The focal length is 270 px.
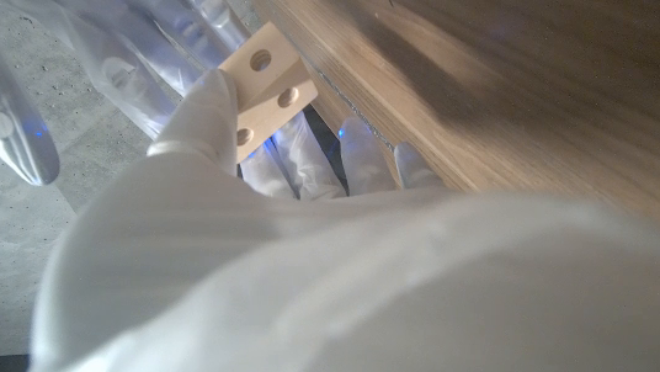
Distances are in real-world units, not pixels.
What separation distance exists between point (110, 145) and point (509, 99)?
0.90 m

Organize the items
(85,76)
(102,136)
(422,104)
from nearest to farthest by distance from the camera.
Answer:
(422,104), (85,76), (102,136)

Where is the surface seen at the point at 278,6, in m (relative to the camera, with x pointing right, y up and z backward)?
(-0.086, 0.277, -0.452)

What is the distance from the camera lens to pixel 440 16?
147mm

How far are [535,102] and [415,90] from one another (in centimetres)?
10.0

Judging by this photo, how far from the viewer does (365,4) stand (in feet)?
0.68

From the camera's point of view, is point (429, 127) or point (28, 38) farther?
point (28, 38)

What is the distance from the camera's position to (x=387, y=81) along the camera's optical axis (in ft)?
0.83

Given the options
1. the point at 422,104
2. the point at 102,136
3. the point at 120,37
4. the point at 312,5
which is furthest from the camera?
the point at 102,136

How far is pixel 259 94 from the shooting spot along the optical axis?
0.13 m

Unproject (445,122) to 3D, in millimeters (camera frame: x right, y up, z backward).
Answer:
(85, 44, -206)

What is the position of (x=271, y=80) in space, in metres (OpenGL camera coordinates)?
(-0.028, 0.046, -0.128)

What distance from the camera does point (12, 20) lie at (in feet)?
1.63

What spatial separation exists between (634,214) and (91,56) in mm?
269

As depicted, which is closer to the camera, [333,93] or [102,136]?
[333,93]

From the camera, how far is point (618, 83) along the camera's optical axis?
0.307 ft

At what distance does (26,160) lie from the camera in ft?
0.42

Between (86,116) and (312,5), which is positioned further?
(86,116)

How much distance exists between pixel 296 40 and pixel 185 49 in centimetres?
33.0

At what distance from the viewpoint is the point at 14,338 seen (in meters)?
1.04

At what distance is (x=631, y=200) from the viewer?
0.374 ft

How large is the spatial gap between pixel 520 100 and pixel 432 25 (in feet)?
0.20

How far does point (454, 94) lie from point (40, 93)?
84.6cm
